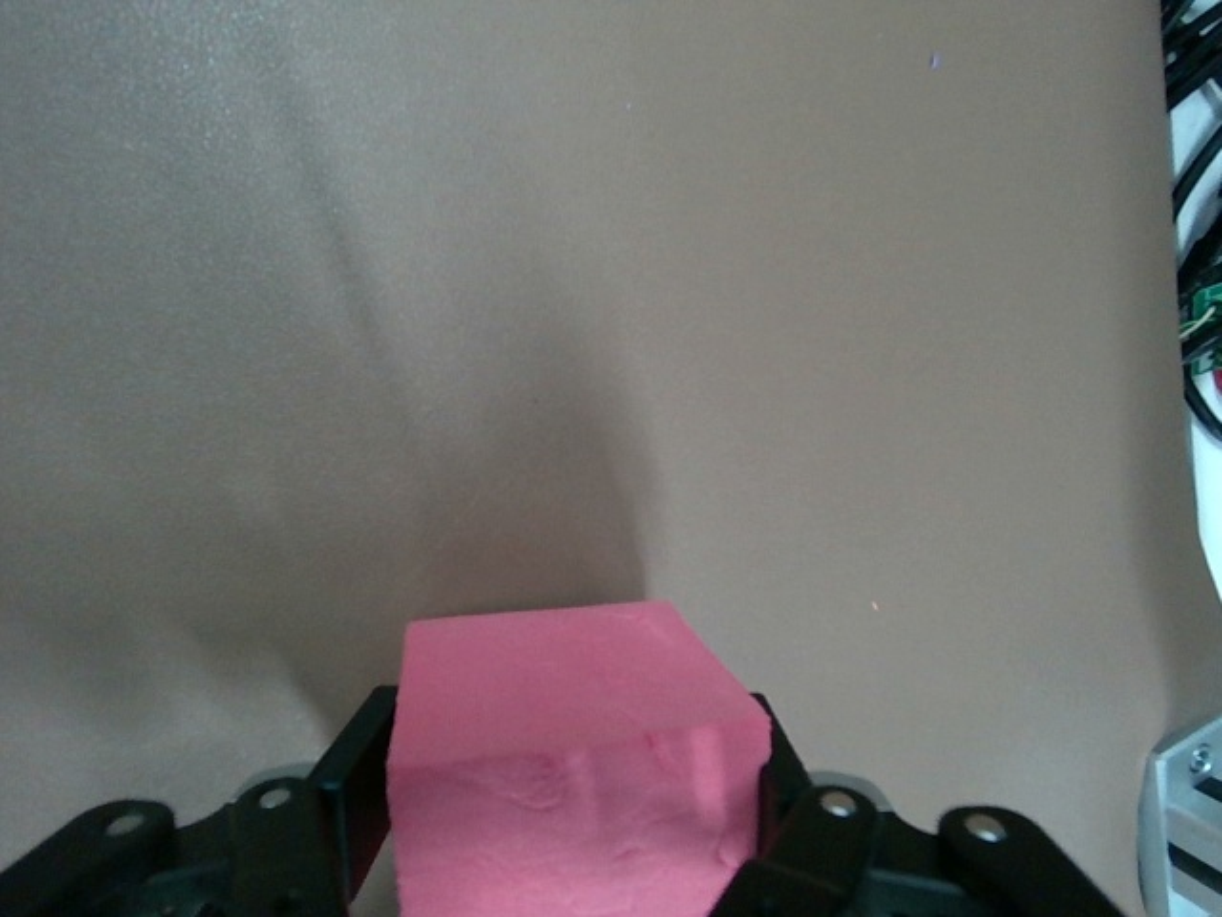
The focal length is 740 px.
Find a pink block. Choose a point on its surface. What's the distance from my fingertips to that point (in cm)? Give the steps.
Where the fingertips would meet: at (570, 746), depth ≈ 16.4 cm
Pink block: at (579, 753), depth ≈ 10.8 cm
Forward = object depth - fingertip depth = 10.8 - 16.4 = -5.6 cm
Right of the fingertips ≈ 0.5 cm
Down from the fingertips ≈ -2.0 cm
Distance = √(forward² + right² + down²) = √((-5.6)² + 0.5² + (-2.0)²) = 6.0 cm
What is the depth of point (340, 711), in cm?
15.9
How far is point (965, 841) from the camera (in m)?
0.101
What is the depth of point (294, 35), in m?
0.139
